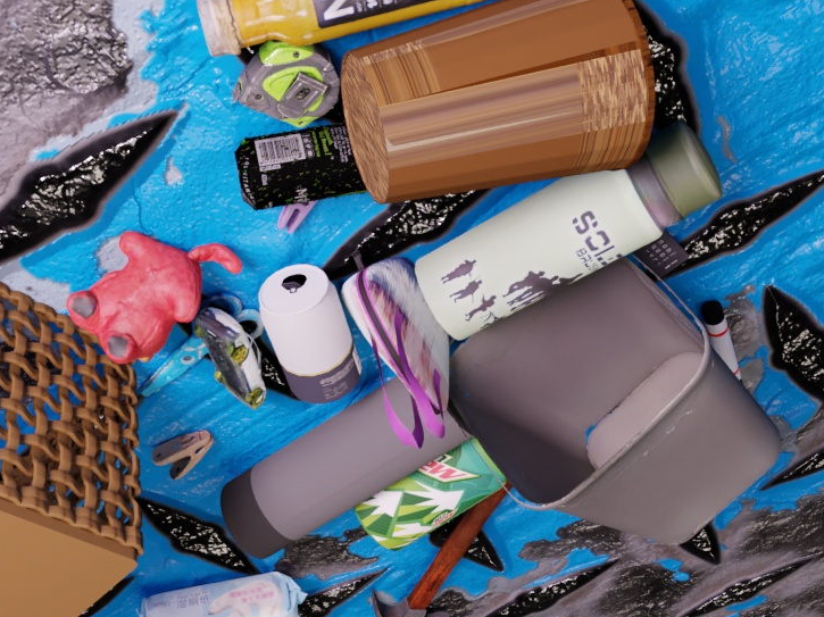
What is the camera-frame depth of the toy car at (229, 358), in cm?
87.0
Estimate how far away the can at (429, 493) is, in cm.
100.6
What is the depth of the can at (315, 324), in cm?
86.1
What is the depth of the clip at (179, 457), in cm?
96.9
